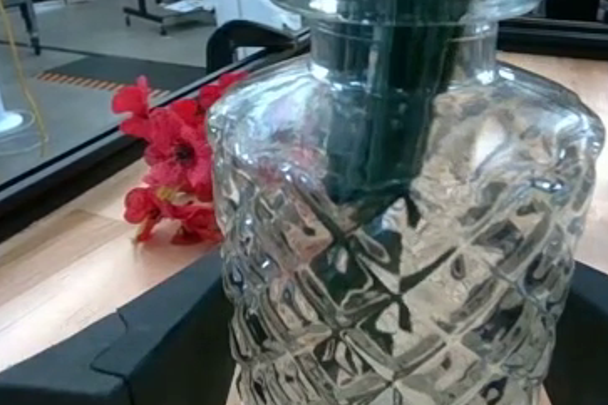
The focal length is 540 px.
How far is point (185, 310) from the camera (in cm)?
7.5
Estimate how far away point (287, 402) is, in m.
0.077
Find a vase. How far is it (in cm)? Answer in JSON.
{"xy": [404, 176], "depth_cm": 6.1}
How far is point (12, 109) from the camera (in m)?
2.719
